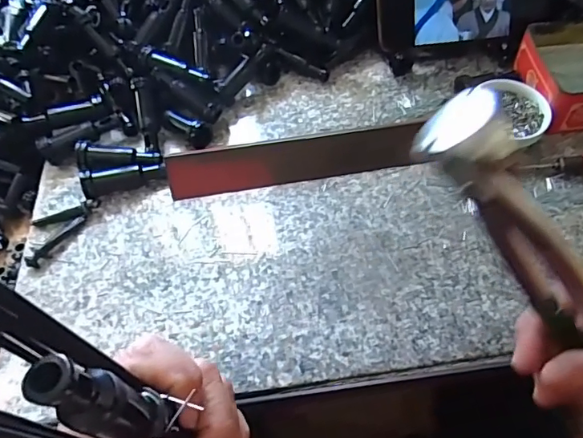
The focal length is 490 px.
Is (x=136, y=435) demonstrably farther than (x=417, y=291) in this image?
No

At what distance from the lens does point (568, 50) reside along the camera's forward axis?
465 mm

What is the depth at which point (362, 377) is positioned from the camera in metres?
0.332

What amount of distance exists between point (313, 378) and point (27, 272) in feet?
0.758

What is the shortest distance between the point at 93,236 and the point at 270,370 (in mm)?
181

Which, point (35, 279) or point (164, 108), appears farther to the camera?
point (164, 108)

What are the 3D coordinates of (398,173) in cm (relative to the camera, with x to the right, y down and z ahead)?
(9.5, -3.9, 41.9)

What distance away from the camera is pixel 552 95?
1.334 ft

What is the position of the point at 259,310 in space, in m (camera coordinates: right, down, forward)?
(-0.021, 0.067, 0.361)

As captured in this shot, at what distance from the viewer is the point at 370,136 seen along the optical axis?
0.444 meters

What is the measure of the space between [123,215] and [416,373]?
261 millimetres

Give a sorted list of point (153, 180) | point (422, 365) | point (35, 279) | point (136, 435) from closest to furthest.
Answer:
point (136, 435)
point (422, 365)
point (35, 279)
point (153, 180)

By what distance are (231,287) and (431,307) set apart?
0.150 meters

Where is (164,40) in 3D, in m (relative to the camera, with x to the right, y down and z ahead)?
(-0.117, -0.168, 0.477)

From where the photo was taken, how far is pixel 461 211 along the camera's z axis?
15.45 inches

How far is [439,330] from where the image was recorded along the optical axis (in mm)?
340

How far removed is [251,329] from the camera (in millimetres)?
354

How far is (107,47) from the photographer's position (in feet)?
1.522

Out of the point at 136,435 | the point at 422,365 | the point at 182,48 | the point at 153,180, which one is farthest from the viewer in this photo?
the point at 182,48

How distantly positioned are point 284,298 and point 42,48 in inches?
12.32

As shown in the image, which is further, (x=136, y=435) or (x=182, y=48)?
(x=182, y=48)

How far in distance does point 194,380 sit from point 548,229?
0.147 m

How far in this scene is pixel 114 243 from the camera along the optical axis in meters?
0.403
